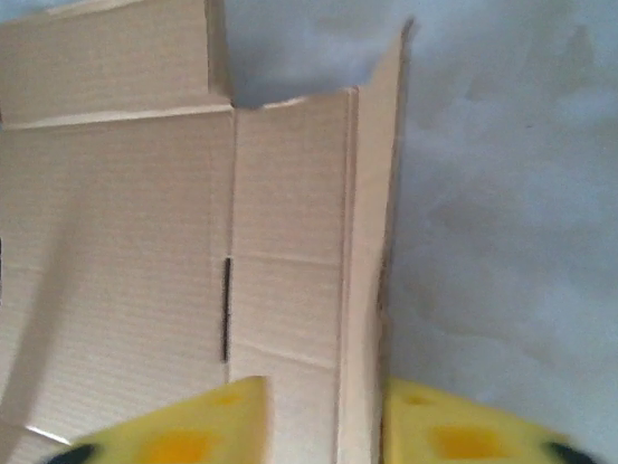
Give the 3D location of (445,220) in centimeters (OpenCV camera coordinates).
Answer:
(4.8, -0.4, 15.2)

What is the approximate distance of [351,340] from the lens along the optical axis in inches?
5.62

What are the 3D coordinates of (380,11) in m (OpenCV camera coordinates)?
(0.027, -0.084, 0.166)

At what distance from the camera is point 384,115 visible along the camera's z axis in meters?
0.155

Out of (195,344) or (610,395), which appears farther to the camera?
(195,344)

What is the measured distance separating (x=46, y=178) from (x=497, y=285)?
0.660ft

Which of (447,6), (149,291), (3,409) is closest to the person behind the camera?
(447,6)

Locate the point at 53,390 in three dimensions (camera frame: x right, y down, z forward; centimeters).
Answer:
(-12.0, 7.4, 20.6)

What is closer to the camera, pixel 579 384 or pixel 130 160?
pixel 579 384

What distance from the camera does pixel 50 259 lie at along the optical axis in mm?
207

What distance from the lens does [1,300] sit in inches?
8.83

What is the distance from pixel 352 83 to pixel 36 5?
19.5cm

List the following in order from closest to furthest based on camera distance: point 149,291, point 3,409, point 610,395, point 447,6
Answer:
point 610,395 → point 447,6 → point 149,291 → point 3,409

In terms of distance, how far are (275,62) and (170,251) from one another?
88 mm

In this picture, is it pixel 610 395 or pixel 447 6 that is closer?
pixel 610 395

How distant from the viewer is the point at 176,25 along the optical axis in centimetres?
16.7

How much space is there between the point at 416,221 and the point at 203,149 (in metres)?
0.084

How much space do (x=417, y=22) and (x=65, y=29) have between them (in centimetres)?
14.8

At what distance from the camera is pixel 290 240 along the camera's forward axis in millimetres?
152

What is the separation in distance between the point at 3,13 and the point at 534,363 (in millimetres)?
320

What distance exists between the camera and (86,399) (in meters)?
0.197

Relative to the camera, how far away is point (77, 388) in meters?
0.199

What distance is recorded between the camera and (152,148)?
180 millimetres
